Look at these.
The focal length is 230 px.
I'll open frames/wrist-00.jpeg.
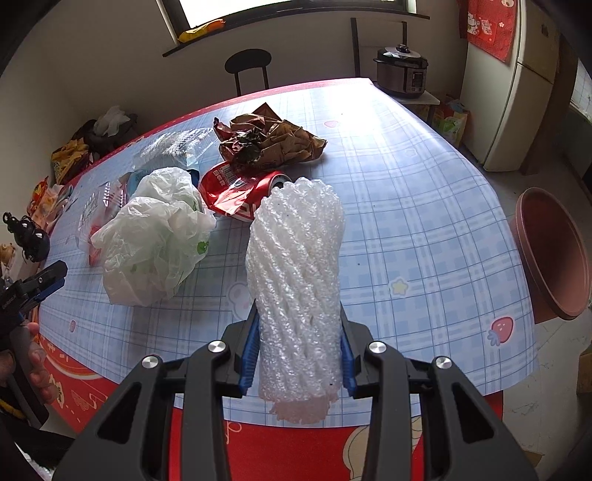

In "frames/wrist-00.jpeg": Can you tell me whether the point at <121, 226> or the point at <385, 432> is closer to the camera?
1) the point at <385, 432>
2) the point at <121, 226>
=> 1
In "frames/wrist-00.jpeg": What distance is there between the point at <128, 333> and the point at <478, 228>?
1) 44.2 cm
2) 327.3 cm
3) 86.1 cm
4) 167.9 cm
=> 1
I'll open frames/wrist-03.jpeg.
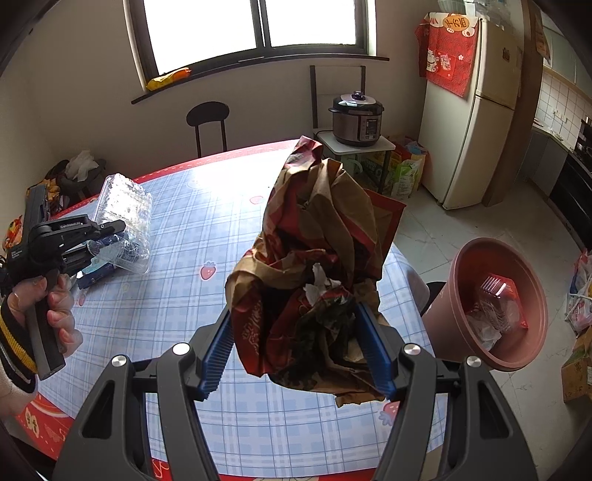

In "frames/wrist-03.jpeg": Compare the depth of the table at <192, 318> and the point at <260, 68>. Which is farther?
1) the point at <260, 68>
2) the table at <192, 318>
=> 1
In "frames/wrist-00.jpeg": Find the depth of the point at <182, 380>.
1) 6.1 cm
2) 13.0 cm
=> 1
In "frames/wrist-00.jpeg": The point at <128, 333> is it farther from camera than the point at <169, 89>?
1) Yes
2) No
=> 2
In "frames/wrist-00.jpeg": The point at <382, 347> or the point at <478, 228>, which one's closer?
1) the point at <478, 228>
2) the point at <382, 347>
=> 2
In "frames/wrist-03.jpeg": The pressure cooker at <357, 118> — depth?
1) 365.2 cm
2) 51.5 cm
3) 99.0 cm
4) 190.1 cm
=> 3
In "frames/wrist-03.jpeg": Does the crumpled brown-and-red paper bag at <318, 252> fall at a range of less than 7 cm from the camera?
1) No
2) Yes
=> 1
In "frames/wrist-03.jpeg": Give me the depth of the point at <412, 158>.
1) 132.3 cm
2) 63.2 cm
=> 1
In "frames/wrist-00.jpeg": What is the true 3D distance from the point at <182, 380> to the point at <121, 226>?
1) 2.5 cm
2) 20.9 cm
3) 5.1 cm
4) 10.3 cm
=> 2
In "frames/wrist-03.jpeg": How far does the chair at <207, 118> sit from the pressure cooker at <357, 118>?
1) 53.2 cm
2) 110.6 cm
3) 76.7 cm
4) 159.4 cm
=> 3
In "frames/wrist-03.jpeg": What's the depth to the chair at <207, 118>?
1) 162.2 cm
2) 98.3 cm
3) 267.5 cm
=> 2
